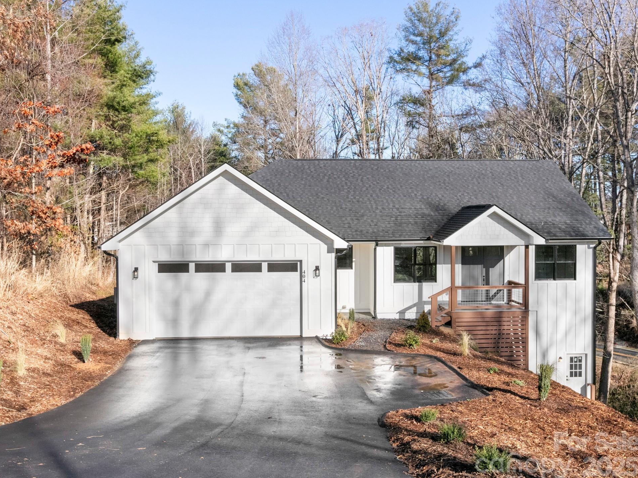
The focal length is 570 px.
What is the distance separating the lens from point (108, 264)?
27.3 m

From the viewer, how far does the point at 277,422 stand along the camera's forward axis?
8.67 metres

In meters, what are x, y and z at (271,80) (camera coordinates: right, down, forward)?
(-3.31, -11.14, 40.28)

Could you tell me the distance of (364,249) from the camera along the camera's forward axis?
1891 cm

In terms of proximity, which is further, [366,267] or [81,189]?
[81,189]

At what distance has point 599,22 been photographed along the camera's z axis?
1693cm

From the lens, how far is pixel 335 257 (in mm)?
15749

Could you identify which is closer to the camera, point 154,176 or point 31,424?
point 31,424

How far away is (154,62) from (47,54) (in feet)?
43.6

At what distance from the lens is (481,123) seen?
3575cm

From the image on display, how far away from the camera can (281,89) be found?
1499 inches

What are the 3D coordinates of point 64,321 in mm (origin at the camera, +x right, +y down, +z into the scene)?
(-6787, 2203, 15331)

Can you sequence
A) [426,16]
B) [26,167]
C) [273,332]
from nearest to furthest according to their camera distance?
[273,332] → [26,167] → [426,16]

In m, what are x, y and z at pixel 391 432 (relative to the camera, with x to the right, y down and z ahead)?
(1.02, 2.74, 8.11)

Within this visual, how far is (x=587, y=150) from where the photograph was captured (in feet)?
77.9

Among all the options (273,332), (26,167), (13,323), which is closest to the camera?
(13,323)

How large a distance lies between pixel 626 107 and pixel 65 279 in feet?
60.9

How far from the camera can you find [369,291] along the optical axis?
1888cm

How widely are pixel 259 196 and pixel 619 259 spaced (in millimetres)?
11315

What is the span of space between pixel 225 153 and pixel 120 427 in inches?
1462

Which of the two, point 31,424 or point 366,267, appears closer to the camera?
point 31,424

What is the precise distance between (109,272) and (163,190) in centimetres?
1890

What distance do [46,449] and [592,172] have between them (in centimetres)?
2993
